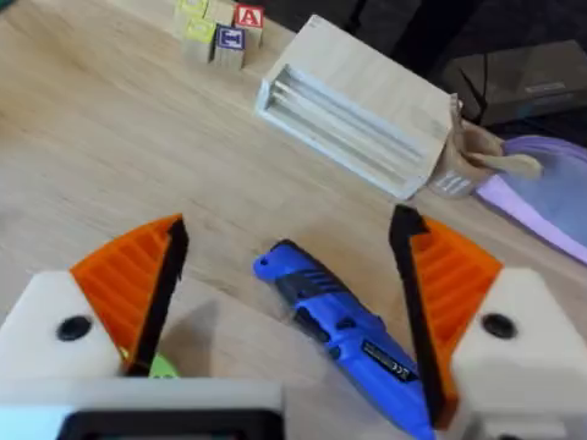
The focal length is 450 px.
Q: how far away is the worktop at (62, 159) from the blue screwdriver at (350, 324)
Options: 20.9in | 37.7in | 6.4in | 11.6in
A: 11.6in
Q: What's the camera's distance to the worktop at (62, 159)?
Options: 15.7in | 29.9in | 56.7in | 107.5in
A: 15.7in
Q: Depth estimate for the blue screwdriver at (350, 324), please.
Options: 29.6in | 14.4in
A: 14.4in
Q: Please report the distance between the lens and the surface at (500, 169).
Options: 4.1in | 34.1in | 8.3in | 16.9in
A: 16.9in
Q: Based on this photo, what's the distance between the surface at (576, 20) and the surface at (494, 95)?
Options: 7.2in | 18.8in | 30.4in | 11.6in
A: 30.4in
